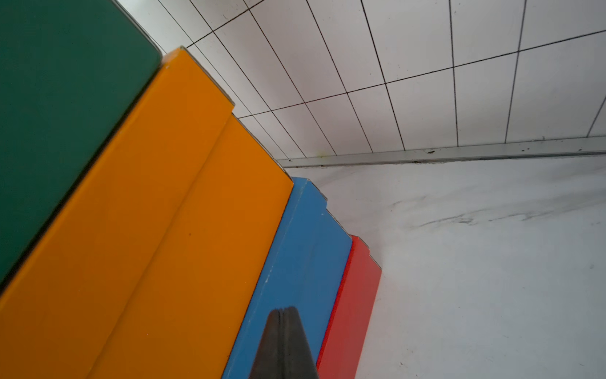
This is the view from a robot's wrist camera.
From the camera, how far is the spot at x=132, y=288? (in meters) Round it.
Around 0.11 meters.
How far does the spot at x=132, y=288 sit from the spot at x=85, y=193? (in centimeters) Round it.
Estimated: 5 centimeters.
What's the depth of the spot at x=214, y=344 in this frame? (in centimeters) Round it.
The camera is 15 centimeters from the spot at x=214, y=344.
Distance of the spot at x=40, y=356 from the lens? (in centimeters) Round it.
Depth: 9 centimeters.
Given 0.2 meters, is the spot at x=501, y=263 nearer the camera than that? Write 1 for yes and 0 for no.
0
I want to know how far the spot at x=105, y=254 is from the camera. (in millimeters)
The spot at x=105, y=254 sits about 99 millimeters away.
